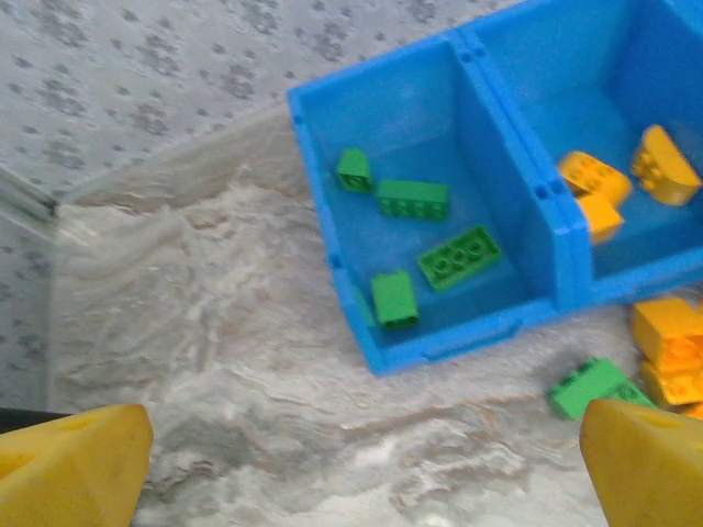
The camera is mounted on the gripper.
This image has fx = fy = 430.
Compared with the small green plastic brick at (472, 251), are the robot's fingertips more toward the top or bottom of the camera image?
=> bottom
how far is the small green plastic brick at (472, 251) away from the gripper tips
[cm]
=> about 30.3 centimeters
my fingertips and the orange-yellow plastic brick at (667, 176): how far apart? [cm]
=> about 37.1 centimeters
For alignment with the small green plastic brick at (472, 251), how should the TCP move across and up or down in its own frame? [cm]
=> right by 9.6 centimeters, down by 8.0 centimeters
